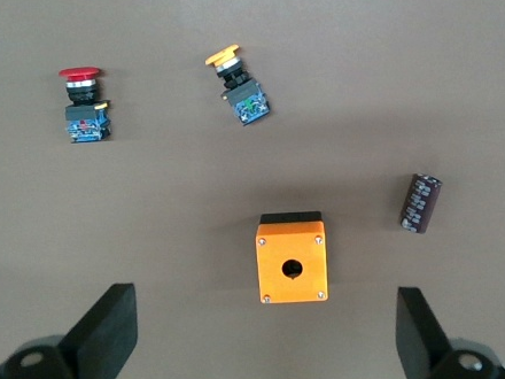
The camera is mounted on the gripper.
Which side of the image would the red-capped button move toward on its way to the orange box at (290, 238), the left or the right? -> Right
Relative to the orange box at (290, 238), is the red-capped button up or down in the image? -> Up
